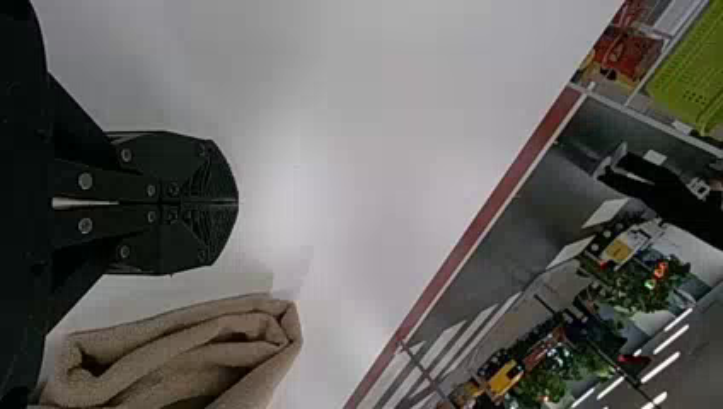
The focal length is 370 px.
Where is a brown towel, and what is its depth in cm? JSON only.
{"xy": [207, 355], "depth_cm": 30.9}
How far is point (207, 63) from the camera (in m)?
0.18
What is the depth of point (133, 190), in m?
0.13
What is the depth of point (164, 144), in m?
0.15
